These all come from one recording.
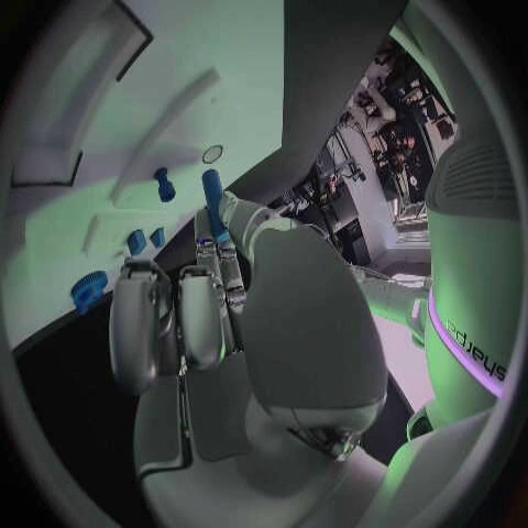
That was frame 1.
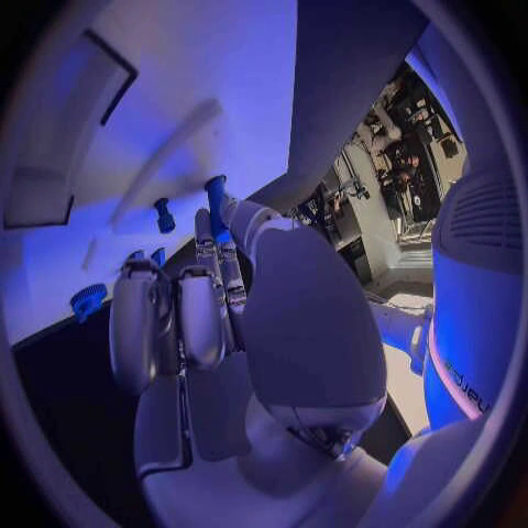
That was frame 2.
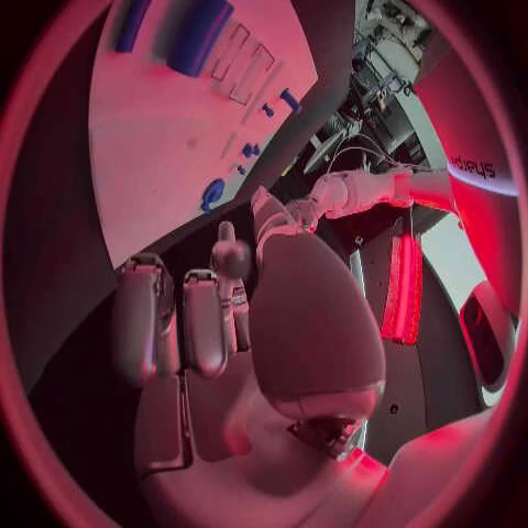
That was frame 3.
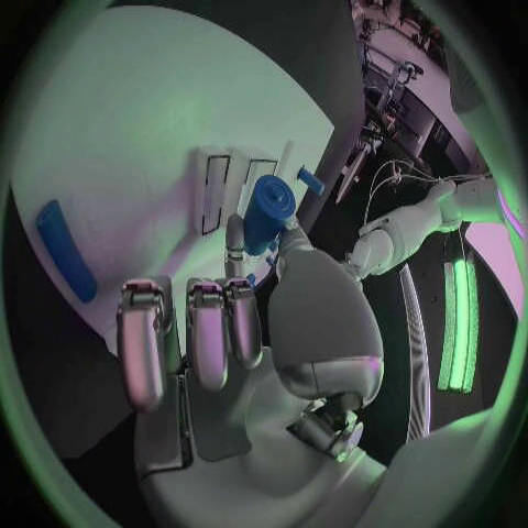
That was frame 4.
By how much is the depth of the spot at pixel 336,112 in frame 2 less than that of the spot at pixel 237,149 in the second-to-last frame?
0.150 m.
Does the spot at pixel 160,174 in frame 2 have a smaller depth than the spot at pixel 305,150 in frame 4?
Yes.
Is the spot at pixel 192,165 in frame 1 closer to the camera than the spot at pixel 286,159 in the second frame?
Yes.
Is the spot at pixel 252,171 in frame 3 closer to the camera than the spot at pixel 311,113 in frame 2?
No.
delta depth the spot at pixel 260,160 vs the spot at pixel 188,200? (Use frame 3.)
0.140 m.
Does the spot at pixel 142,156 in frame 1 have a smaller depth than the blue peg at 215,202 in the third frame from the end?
Yes.
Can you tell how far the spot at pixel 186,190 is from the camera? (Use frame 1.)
0.151 m.
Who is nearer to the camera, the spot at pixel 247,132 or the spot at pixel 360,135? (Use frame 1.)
The spot at pixel 247,132.
